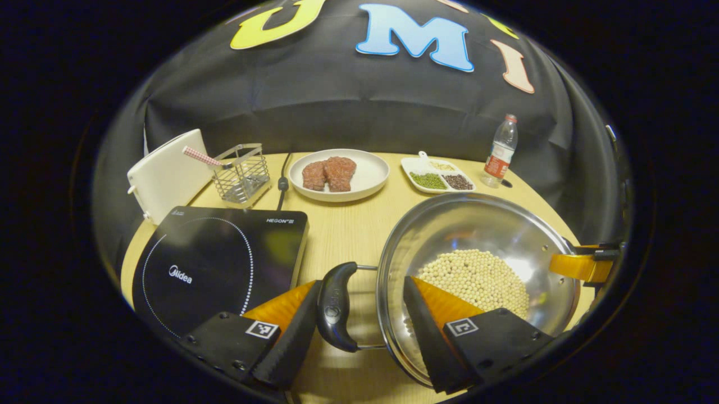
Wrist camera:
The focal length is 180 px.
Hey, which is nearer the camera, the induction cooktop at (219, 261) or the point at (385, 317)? The point at (385, 317).
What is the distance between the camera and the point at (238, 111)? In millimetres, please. About 388 mm.
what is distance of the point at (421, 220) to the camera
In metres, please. About 0.186 m.
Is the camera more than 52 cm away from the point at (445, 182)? No.
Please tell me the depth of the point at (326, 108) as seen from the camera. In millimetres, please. About 425 mm.
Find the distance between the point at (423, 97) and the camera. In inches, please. About 15.8 in.
